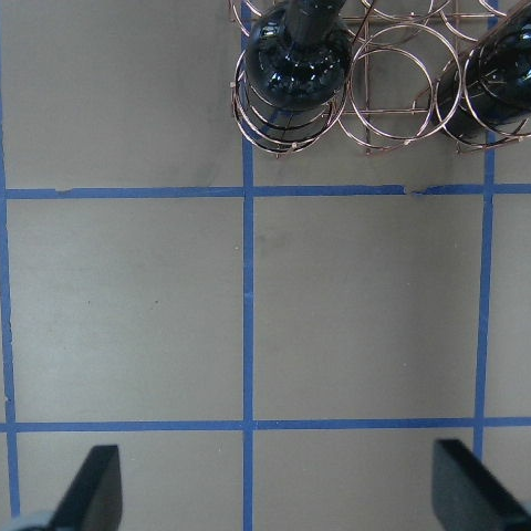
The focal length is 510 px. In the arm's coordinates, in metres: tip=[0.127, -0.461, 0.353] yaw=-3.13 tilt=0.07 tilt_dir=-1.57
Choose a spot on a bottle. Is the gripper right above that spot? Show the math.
Bottle: at (297, 52)
Going straight down, the gripper lands at: (247, 309)
Error right in the picture: about 0.030 m
Error up in the picture: about 0.183 m
Picture right, in the arm's axes = (cos(yaw), sin(yaw)) = (cos(-3.13), sin(-3.13)) = (-1.000, -0.012)
Picture up, in the arm's axes = (-sin(yaw), cos(yaw)) = (0.012, -1.000)
Move = error right * picture right + error up * picture up = 0.030 * (-1.000, -0.012) + 0.183 * (0.012, -1.000) = (-0.028, -0.183) m
Goal = tip + move = (0.127, -0.461) + (-0.028, -0.183) = (0.099, -0.644) m
Length of the move = sqrt((-0.028)^2 + (-0.183)^2) = 0.185 m
Lined up (within 0.02 m)? 0.185 >= 0.02, so no
